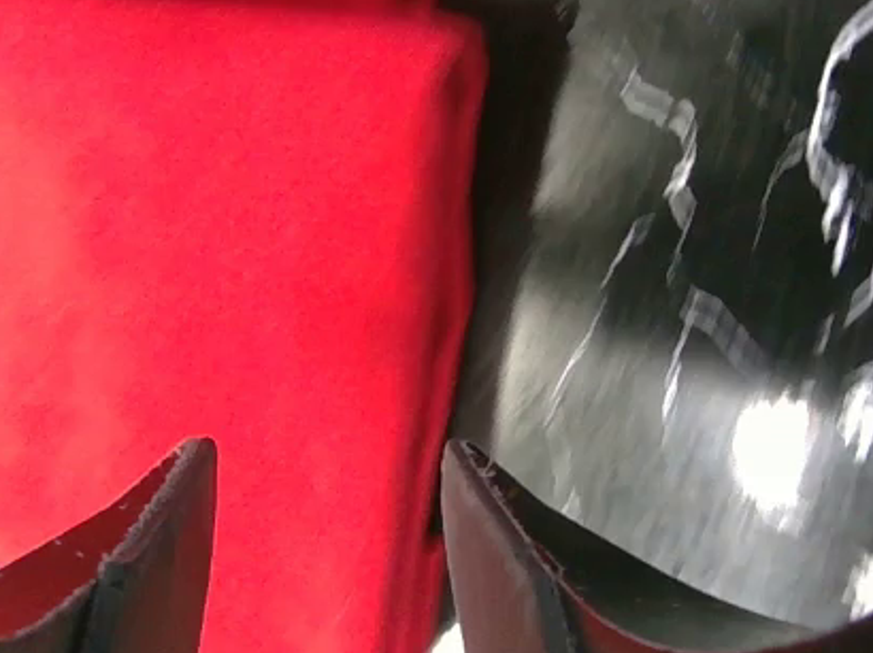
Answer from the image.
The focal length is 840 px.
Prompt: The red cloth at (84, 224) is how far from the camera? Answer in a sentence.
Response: Its depth is about 19.4 centimeters.

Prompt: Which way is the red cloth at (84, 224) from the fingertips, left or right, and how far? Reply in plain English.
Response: 5.7 centimeters left to line up with the red cloth at (84, 224).

